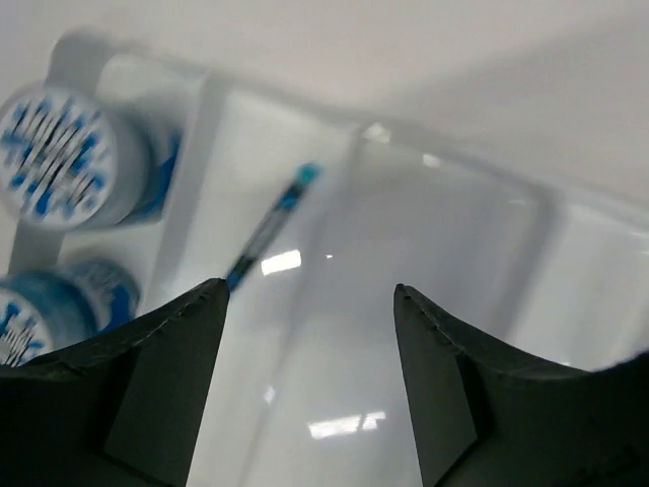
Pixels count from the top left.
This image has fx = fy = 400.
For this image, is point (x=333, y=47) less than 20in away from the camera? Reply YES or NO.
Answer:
YES.
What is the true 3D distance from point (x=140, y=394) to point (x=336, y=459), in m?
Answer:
Looks like 0.192m.
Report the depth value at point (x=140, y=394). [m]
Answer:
About 0.083m from the camera.
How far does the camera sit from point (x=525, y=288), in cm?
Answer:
The camera is 21.5cm from point (x=525, y=288).
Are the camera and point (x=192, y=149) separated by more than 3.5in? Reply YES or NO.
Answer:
YES.
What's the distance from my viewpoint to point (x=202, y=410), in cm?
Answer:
Its depth is about 12.4cm.
